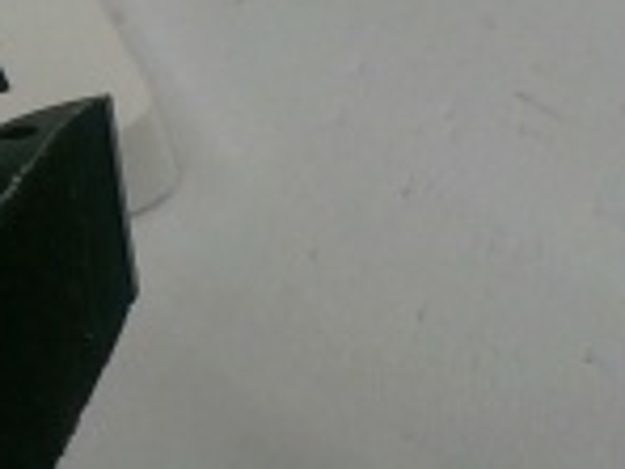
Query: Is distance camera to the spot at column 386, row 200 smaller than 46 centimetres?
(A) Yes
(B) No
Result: A
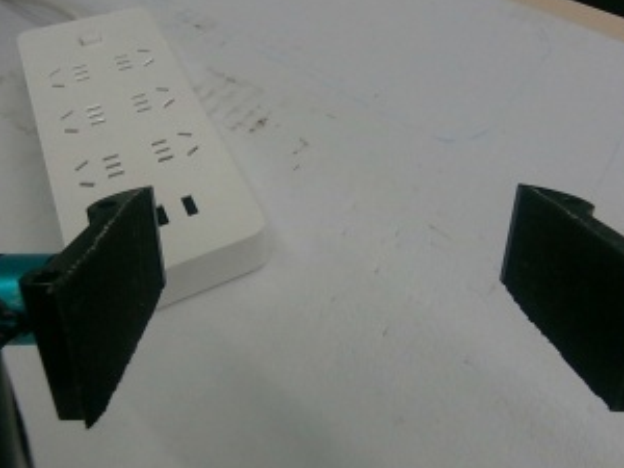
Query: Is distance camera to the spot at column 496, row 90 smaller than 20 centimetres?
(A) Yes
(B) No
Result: B
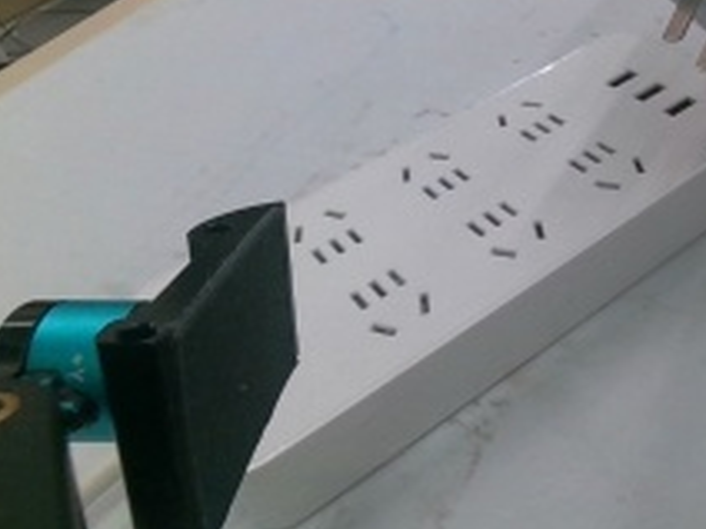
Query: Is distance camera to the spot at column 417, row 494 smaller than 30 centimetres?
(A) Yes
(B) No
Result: A
